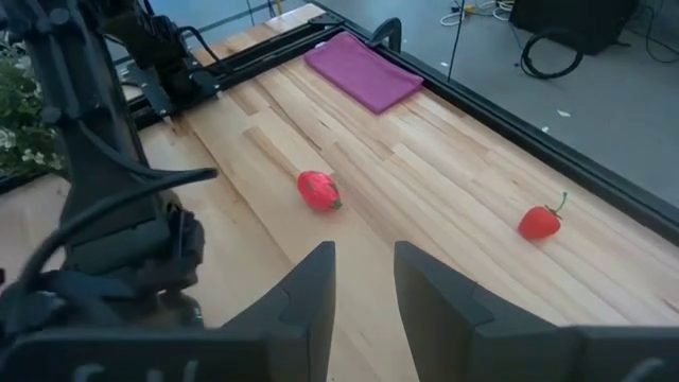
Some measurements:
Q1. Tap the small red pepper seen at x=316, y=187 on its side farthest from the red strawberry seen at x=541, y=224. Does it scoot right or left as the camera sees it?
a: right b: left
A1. a: right

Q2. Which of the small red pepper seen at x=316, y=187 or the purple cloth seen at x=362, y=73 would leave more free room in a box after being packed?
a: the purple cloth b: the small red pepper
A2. b: the small red pepper

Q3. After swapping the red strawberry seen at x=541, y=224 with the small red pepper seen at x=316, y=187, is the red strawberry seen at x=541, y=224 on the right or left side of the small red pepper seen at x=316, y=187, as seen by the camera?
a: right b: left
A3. b: left

